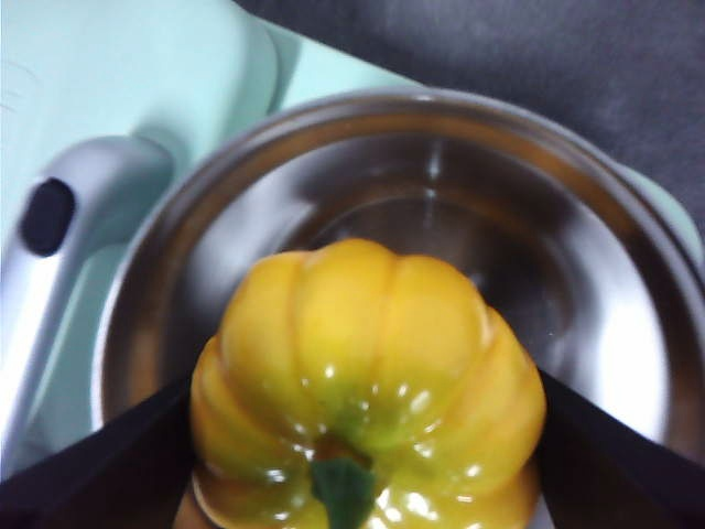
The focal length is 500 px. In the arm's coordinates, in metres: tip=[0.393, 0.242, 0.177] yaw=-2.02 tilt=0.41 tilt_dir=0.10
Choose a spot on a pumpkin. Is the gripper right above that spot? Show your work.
Pumpkin: pixel (368, 364)
Going straight down, the gripper lands at: (365, 382)
Offset right in the picture ~ 0.010 m
Offset up in the picture ~ 0.015 m
Picture right, in the arm's axes = (cos(yaw), sin(yaw)) = (cos(-2.02), sin(-2.02)) = (-0.434, -0.901)
Picture up, in the arm's axes = (-sin(yaw), cos(yaw)) = (0.901, -0.434)
Move = offset right * picture right + offset up * picture up = 0.010 * (-0.434, -0.901) + 0.015 * (0.901, -0.434) = (0.009, -0.016) m
New position = tip + move = (0.393, 0.242) + (0.009, -0.016) = (0.402, 0.226) m
Distance to move = sqrt(0.009**2 + (-0.016)**2) = 0.018 m
Lined up (within 0.02 m)? 0.018 < 0.02, so yes
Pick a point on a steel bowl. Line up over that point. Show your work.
Steel bowl: pixel (442, 143)
Going straight down, the gripper lands at: (365, 382)
Offset right in the picture ~ 0.017 m
Offset up in the picture ~ 0.065 m
Picture right, in the arm's axes = (cos(yaw), sin(yaw)) = (cos(-2.02), sin(-2.02)) = (-0.434, -0.901)
Picture up, in the arm's axes = (-sin(yaw), cos(yaw)) = (0.901, -0.434)
Move = offset right * picture right + offset up * picture up = 0.017 * (-0.434, -0.901) + 0.065 * (0.901, -0.434) = (0.051, -0.044) m
New position = tip + move = (0.393, 0.242) + (0.051, -0.044) = (0.444, 0.198) m
Distance to move = sqrt(0.051**2 + (-0.044)**2) = 0.067 m
Lined up to begin with (within 0.02 m)? 0.067 >= 0.02, so no
